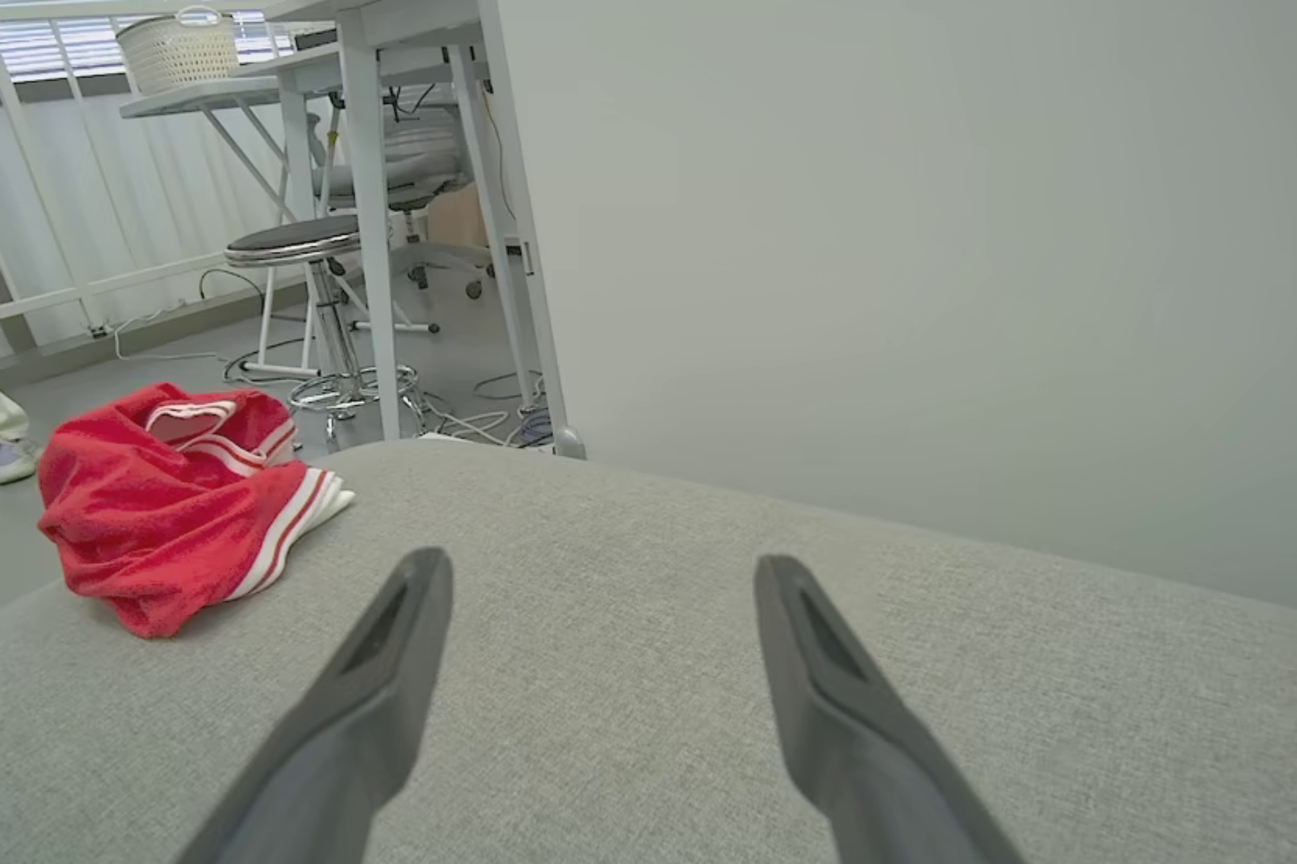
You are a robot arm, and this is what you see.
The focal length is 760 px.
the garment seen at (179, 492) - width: 6.1 inches
